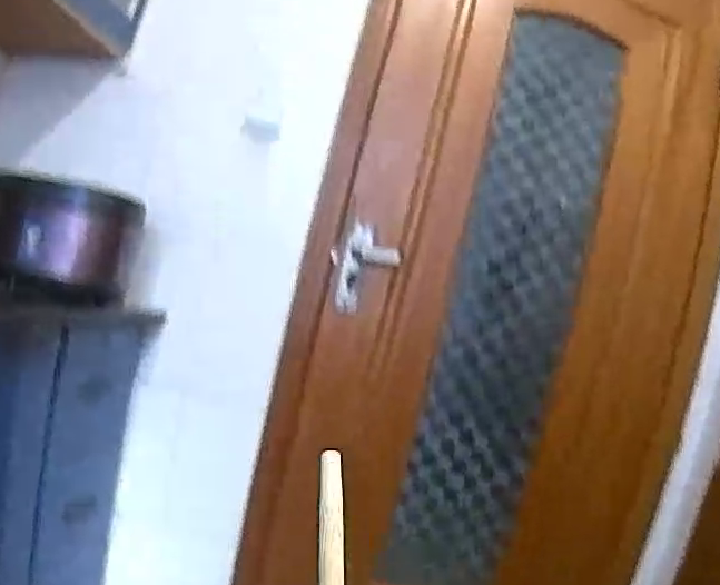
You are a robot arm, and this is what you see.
Q1. Can you tell me whether the surface at (9, 182) or the surface at (169, 338) is closer to the camera?
A1. The surface at (9, 182).

Q2. How far from the camera would you say the surface at (542, 206) is (meters)?
A2. 1.38 meters.

Q3. From the camera, how far is the surface at (61, 293) (meters)?
A3. 1.10 meters.

Q4. Say which is nearer to the lens: the surface at (463, 532) or the surface at (707, 563).
A4. The surface at (707, 563).

Q5. Camera-to-surface at (491, 447) range (meters)?
A5. 1.36 meters.

Q6. Any idea how far the surface at (61, 293) is from the surface at (542, 206) (meters)?
A6. 0.93 meters.

Q7. How long would a straight line from the surface at (169, 338) to the surface at (707, 563) be (meters)?
A7. 1.16 meters.

